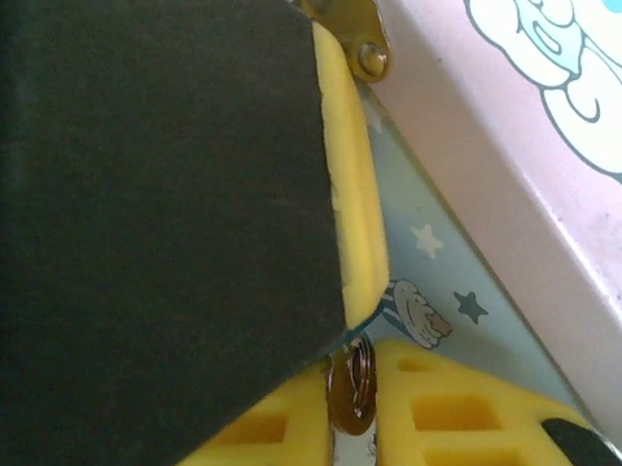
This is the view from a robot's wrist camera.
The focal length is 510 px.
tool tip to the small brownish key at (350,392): 0.014 m
